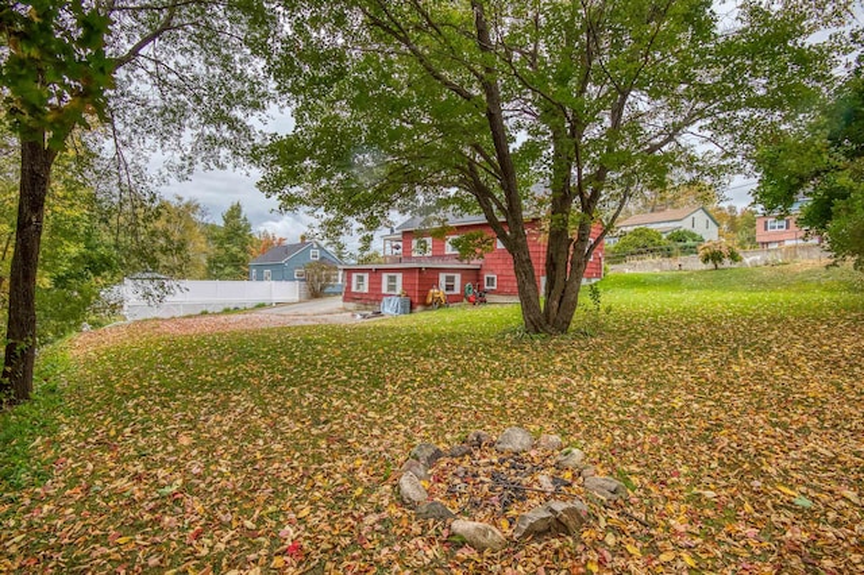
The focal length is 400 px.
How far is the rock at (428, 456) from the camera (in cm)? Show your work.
Edges: (414, 447), (437, 460)
Actual size ≈ 23.9 cm
Size in pixels = √((437 - 414)² + (460 - 447)²) = 26 px
Depth = focal length × actual size / size in pixels = 400 × 23.9 / 26 = 367.7 cm
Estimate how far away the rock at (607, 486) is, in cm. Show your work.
Edges: (584, 479), (627, 495)
Actual size ≈ 35.5 cm
Size in pixels = √((627 - 584)² + (495 - 479)²) = 46 px
Depth = focal length × actual size / size in pixels = 400 × 35.5 / 46 = 308.7 cm
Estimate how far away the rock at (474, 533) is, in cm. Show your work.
Edges: (450, 530), (506, 541)
Actual size ≈ 37.7 cm
Size in pixels = √((506 - 450)² + (541 - 530)²) = 57 px
Depth = focal length × actual size / size in pixels = 400 × 37.7 / 57 = 264.6 cm
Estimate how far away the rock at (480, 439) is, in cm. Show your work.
Edges: (464, 441), (491, 436)
Actual size ≈ 27.3 cm
Size in pixels = √((491 - 464)² + (441 - 436)²) = 27 px
Depth = focal length × actual size / size in pixels = 400 × 27.3 / 27 = 404.4 cm
